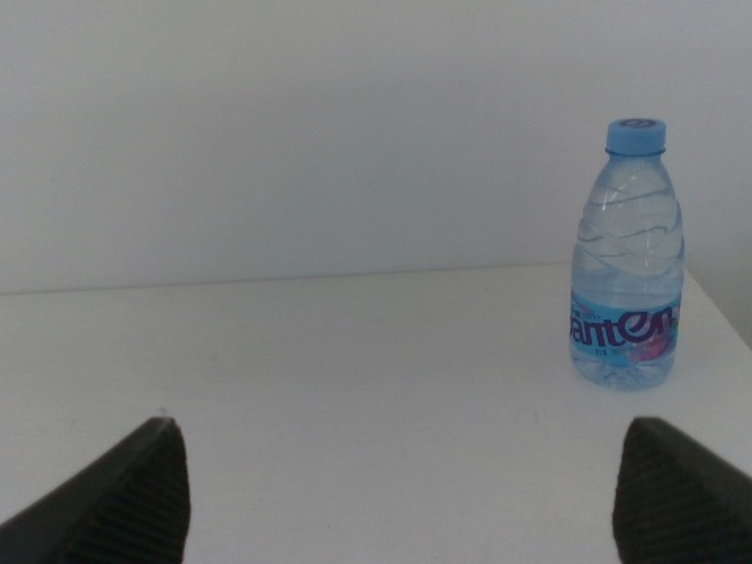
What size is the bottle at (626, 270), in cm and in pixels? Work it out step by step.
Actual size ≈ 16.6 cm
Opposite edges: (623, 389), (632, 120)
Apparent size = sqrt((632 - 623)^2 + (389 - 120)^2) = 269 px
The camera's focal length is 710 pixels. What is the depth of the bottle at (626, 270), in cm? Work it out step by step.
Distance = focal length * actual size / apparent size = 710 * 16.6 / 269 = 43.8 cm
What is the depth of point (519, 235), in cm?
61.9
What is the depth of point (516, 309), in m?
0.562
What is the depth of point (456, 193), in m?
0.605
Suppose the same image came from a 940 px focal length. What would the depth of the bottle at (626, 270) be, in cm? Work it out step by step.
Distance = focal length * actual size / apparent size = 940 * 16.6 / 269 = 58.0 cm
